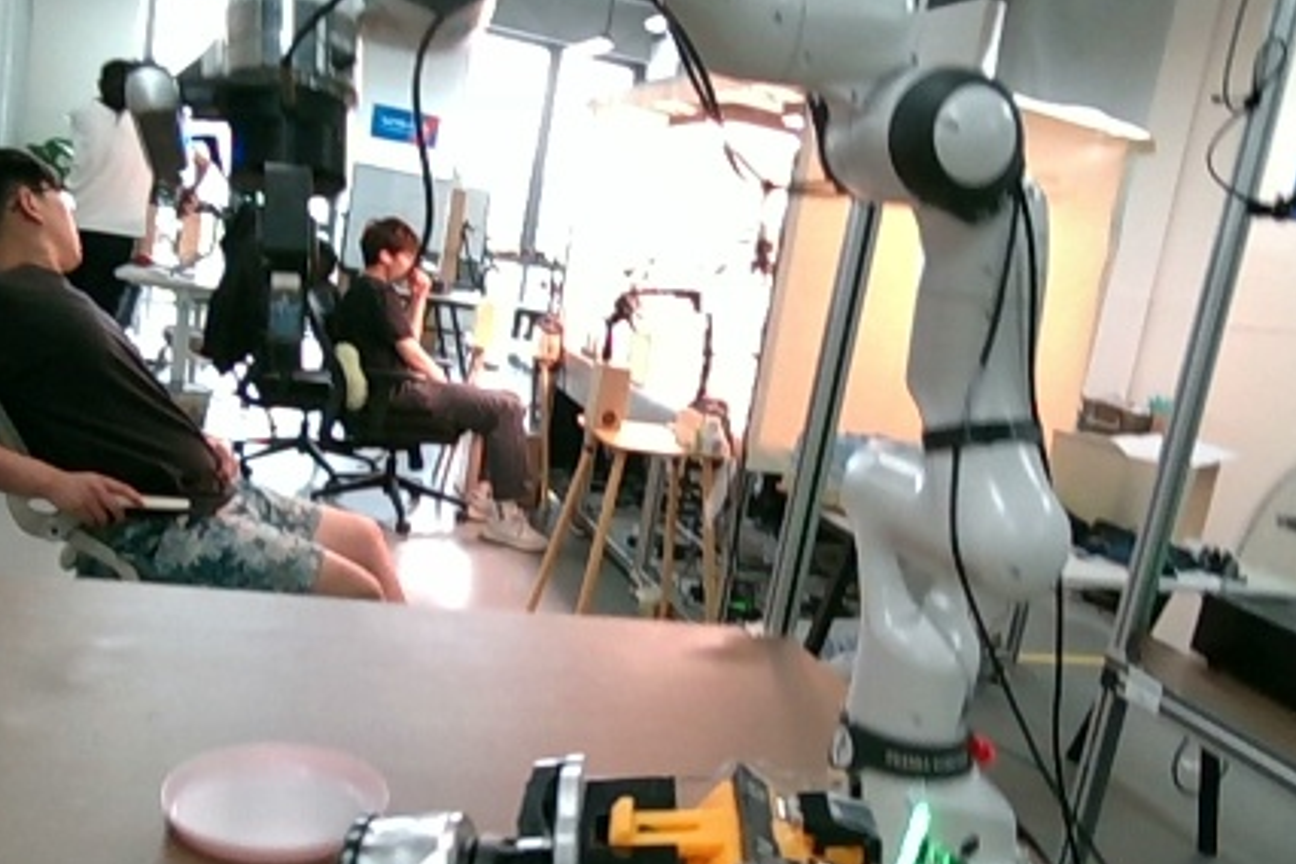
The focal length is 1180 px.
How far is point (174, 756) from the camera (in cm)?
107.4
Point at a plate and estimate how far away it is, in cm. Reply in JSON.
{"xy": [272, 804], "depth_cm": 99.6}
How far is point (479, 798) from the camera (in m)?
1.10
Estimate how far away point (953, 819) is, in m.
1.05
